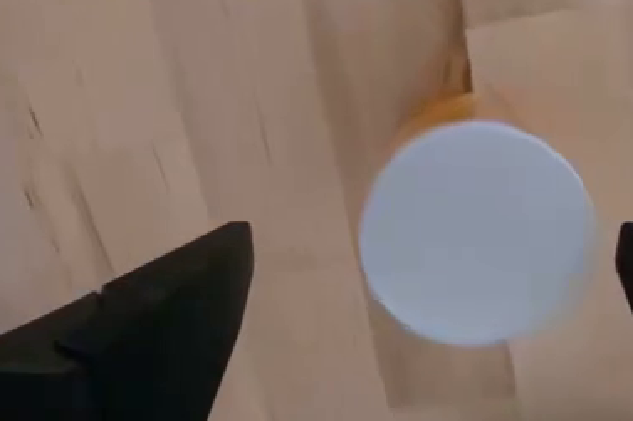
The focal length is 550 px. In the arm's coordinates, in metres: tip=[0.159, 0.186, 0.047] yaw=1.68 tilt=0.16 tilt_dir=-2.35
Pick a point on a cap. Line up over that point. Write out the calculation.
Cap: pixel (477, 230)
Going straight down, the gripper lands at: (444, 242)
Error right in the image: about 0.006 m
Error up in the image: about 0.008 m
Image right, in the arm's axes = (cos(yaw), sin(yaw)) = (cos(1.68), sin(1.68)) = (-0.109, 0.994)
Image up, in the arm's axes = (-sin(yaw), cos(yaw)) = (-0.994, -0.109)
Move = error right * image right + error up * image up = 0.006 * (-0.109, 0.994) + 0.008 * (-0.994, -0.109) = (-0.009, 0.005) m
New position = tip + move = (0.159, 0.186) + (-0.009, 0.005) = (0.150, 0.191) m
Distance to move = sqrt((-0.009)^2 + 0.005^2) = 0.010 m
Lined up before moving (within 0.02 m)? 0.010 < 0.02, so yes
